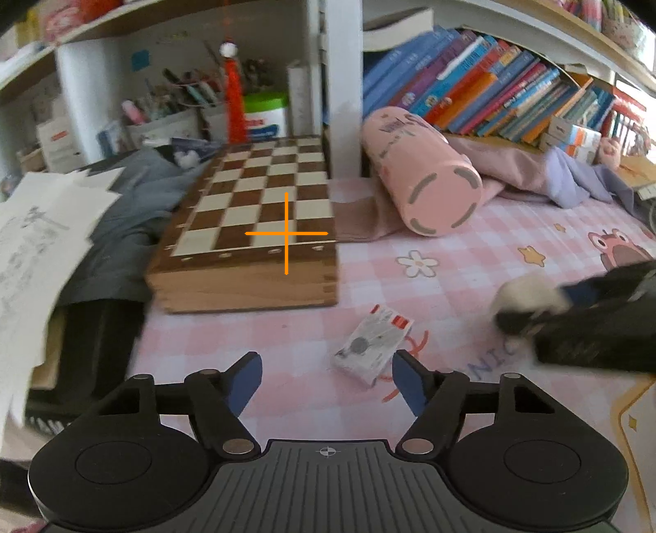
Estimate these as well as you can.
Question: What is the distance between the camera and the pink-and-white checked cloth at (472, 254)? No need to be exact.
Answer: 28cm.

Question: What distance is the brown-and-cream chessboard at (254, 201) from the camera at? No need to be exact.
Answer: 26cm.

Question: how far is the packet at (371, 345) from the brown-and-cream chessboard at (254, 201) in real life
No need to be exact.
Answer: 16cm.

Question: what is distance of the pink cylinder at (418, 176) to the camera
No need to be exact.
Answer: 25cm.

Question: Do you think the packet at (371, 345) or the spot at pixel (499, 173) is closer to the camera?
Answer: The packet at (371, 345).

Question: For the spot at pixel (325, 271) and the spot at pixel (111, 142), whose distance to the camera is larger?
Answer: The spot at pixel (111, 142).

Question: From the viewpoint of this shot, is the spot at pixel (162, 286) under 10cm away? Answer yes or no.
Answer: No.

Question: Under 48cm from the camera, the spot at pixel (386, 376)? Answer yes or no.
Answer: Yes.

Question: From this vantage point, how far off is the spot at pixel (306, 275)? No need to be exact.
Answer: 21cm.

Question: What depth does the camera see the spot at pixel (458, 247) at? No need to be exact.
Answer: 29cm.

